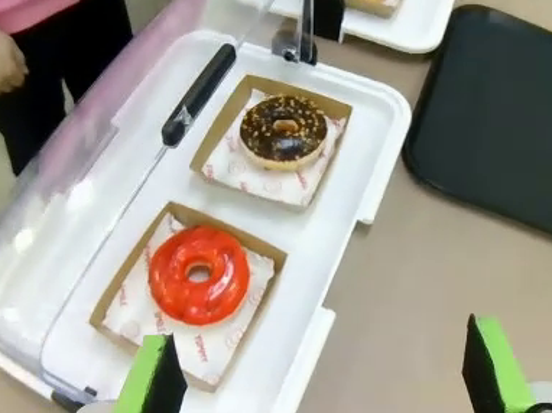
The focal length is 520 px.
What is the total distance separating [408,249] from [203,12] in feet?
0.990

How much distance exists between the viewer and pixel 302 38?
1.854 feet

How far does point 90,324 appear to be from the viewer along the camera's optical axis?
0.467 meters

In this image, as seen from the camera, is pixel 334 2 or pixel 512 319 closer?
pixel 512 319

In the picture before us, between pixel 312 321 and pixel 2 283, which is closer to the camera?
pixel 2 283

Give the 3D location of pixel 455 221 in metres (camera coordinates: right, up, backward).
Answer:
(0.190, -0.017, -0.531)

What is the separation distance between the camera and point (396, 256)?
0.511 meters

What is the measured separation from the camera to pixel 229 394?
435mm

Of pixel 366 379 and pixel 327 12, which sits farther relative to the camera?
pixel 327 12

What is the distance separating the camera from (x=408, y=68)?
0.639m

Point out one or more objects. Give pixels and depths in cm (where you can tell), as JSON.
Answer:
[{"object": "glossy red glazed ring donut", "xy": [198, 273]}, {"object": "white display tray", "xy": [361, 152], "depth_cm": 56.8}, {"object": "flat black rectangular plastic tray", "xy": [513, 116], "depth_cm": 60.4}]

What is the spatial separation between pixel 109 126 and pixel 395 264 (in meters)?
0.301

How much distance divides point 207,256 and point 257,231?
2.89 inches

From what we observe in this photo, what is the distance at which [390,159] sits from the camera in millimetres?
539

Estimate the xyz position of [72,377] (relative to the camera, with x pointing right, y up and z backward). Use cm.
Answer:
(-18.6, -15.9, -44.1)

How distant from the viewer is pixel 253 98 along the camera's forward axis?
595 millimetres

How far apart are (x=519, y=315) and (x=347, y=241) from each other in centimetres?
19.1

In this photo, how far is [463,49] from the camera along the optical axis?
65.9 centimetres
